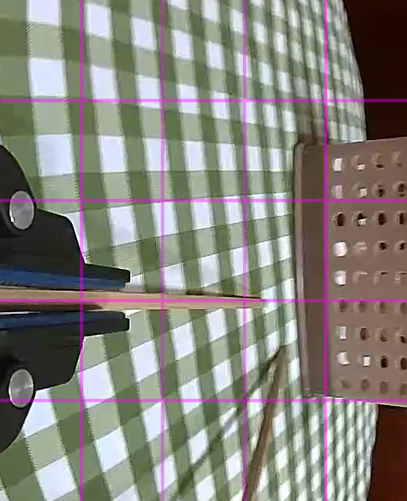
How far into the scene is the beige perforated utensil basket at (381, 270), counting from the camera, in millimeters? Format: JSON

{"answer_mm": 287}

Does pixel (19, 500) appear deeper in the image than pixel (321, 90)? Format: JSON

{"answer": false}

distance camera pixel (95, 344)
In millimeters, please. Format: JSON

{"answer_mm": 176}

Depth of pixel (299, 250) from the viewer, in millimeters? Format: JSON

{"answer_mm": 318}

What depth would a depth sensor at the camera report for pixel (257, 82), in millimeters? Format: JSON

{"answer_mm": 285}

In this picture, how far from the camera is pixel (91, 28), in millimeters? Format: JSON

{"answer_mm": 175}

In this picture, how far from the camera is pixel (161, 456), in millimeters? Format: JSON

{"answer_mm": 203}

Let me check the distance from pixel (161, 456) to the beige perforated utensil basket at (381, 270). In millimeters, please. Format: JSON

{"answer_mm": 177}

